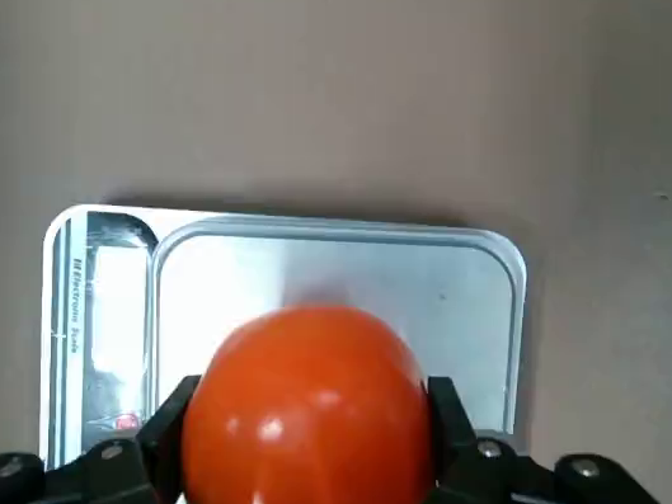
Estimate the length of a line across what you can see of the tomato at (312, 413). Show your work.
Actual span ~ 6.2 cm
Edge pixels: (187, 413), (428, 413)
Span in pixels = 428 - 187 = 241 px
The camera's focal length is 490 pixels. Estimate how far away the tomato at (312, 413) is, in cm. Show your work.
Depth = focal length * actual span / span in pixels = 490 * 6.2 / 241 = 12.6 cm
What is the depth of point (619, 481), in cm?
9.4
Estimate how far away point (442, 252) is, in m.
0.196
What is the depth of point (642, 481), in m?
0.233
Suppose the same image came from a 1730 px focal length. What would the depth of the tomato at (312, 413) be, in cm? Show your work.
Depth = focal length * actual span / span in pixels = 1730 * 6.2 / 241 = 44.5 cm
